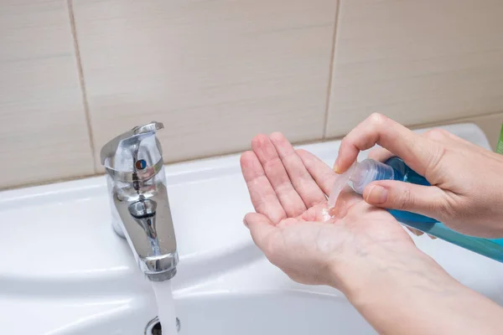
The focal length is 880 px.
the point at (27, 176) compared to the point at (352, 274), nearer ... the point at (352, 274)
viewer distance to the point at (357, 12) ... 0.803 m
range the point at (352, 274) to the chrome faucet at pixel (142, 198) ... 0.189 m
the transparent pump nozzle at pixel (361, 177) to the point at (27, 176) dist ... 0.307 m
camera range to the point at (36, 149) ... 0.784 m
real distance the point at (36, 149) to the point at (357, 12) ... 0.314 m
